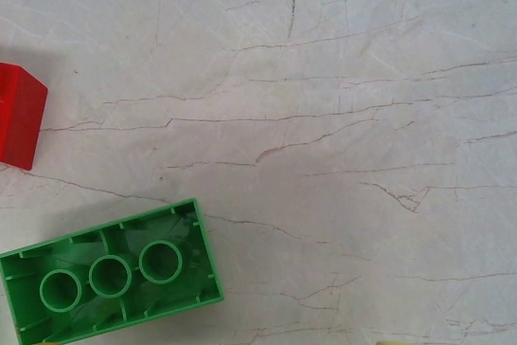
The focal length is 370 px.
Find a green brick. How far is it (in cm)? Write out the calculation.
Position in the image: (138, 268)
Opposite edges: (9, 306), (209, 248)
Span in the image = √((209 - 9)² + (306 - 248)²) = 208 px
Physical span ≈ 6.5 cm
Depth = focal length × physical span / span in the image = 370 × 6.5 / 208 = 11.6 cm
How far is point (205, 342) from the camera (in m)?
0.13
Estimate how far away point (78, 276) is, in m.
0.11
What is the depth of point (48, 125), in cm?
13.6
